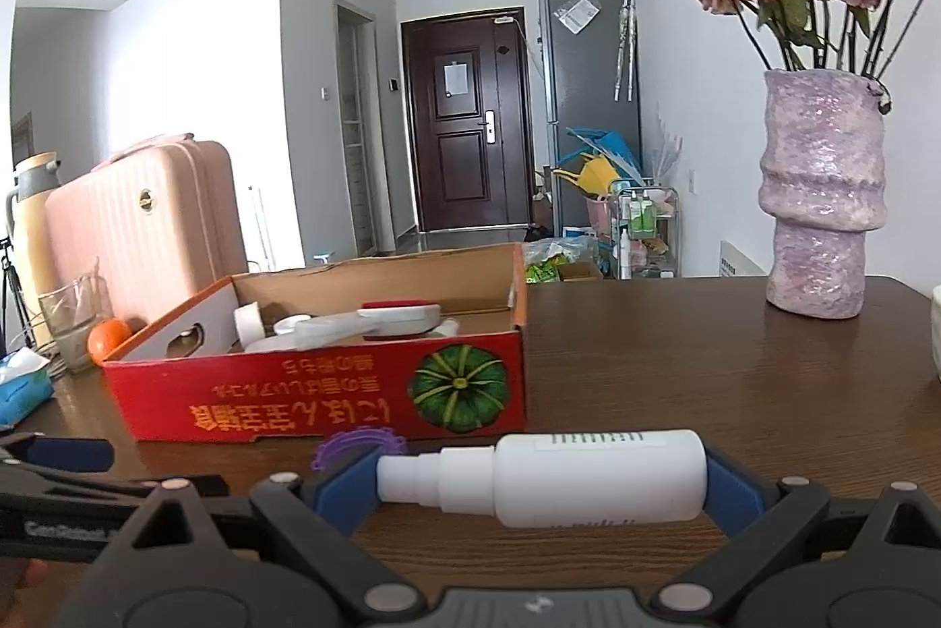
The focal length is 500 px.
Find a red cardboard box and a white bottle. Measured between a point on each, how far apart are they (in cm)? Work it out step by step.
Red cardboard box: pixel (177, 382), depth: about 27.6 cm
White bottle: pixel (604, 479), depth: about 12.3 cm
Offset in the image plane: about 26.4 cm
Depth offset = 27.6 - 12.3 = 15.3 cm
Total distance = sqrt(offset in the image plane^2 + depth offset^2) = sqrt(26.4^2 + 15.3^2) = 30.5 cm
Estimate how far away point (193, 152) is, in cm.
46.7
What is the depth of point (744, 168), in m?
1.190
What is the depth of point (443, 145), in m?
4.473
